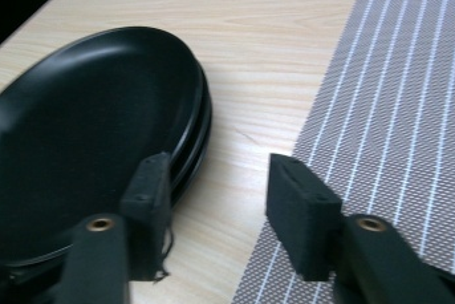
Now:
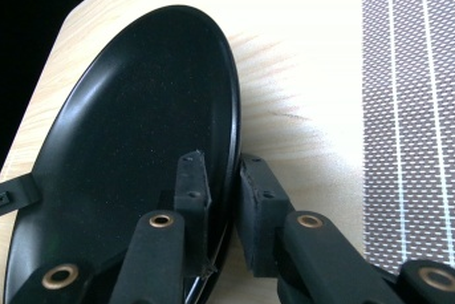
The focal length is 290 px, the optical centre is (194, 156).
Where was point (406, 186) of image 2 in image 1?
hidden
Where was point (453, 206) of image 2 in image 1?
hidden
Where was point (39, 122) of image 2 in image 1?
[26, 51]
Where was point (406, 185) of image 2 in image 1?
hidden
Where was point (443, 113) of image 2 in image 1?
[333, 172]
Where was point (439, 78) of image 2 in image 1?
[340, 151]
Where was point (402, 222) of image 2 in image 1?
hidden
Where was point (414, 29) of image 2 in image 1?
[340, 116]
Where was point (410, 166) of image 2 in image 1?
hidden
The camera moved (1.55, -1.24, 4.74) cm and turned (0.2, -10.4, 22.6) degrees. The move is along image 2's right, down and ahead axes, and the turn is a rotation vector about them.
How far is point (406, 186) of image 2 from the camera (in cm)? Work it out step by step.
Same point in image 1: hidden, so can't triangulate
Estimated depth ≈ 11.0 cm
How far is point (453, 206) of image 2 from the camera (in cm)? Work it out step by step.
Same point in image 1: hidden, so can't triangulate
Estimated depth ≈ 10.0 cm
